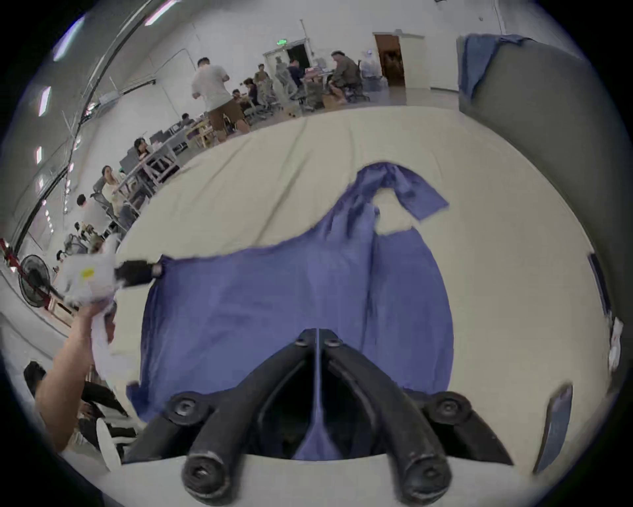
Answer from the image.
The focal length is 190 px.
Query: Can you measure the point at (277, 204) to the point at (444, 238), in cm?
Result: 34.5
Query: Work out whether the point at (203, 219) or the point at (466, 277) is the more distant one.
Result: point at (203, 219)
Query: How much distance separates the camera from the point at (282, 207), in cm?
Result: 39.9
